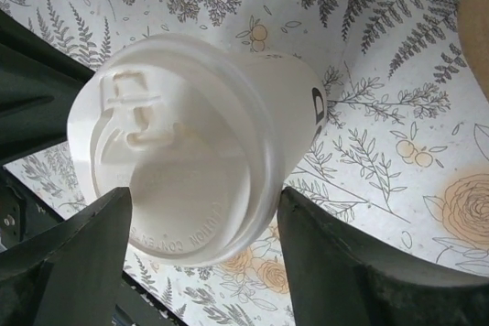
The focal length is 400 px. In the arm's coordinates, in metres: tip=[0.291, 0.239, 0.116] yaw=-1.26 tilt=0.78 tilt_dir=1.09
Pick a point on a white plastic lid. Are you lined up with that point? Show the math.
White plastic lid: at (179, 146)
Going straight down, the gripper lands at: (203, 188)
Gap right in the picture: about -0.003 m
Gap up in the picture: about 0.020 m
Picture right, in the arm's axes = (cos(yaw), sin(yaw)) = (cos(-1.26), sin(-1.26)) = (0.306, -0.952)
Picture up, in the arm's axes = (-sin(yaw), cos(yaw)) = (0.952, 0.306)
Move = gap right * picture right + gap up * picture up = -0.003 * (0.306, -0.952) + 0.020 * (0.952, 0.306) = (0.018, 0.009) m
New position = tip + move = (0.291, 0.239) + (0.018, 0.009) = (0.309, 0.248) m
Length of the move = sqrt(0.018^2 + 0.009^2) = 0.02012 m
Lined up (within 0.02 m)? 0.02012 >= 0.02, so no
